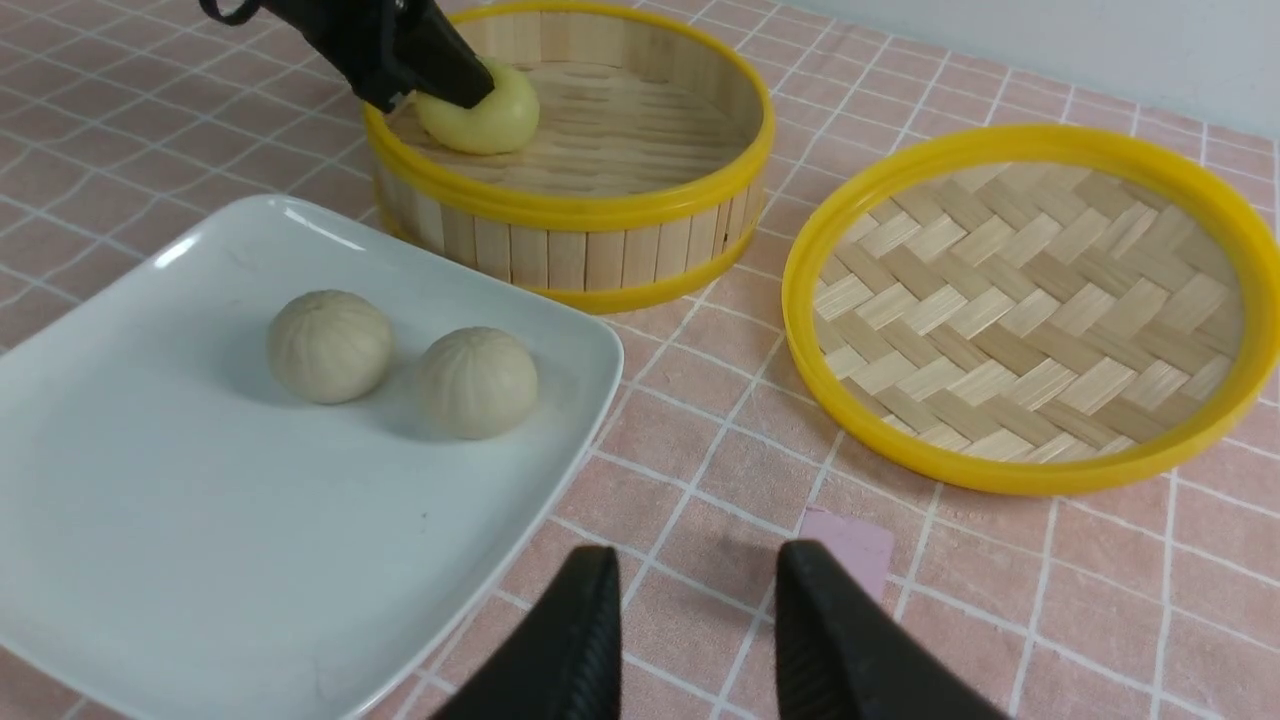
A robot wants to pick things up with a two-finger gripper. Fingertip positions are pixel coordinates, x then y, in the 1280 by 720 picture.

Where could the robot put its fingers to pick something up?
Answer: [[242, 400], [425, 333]]

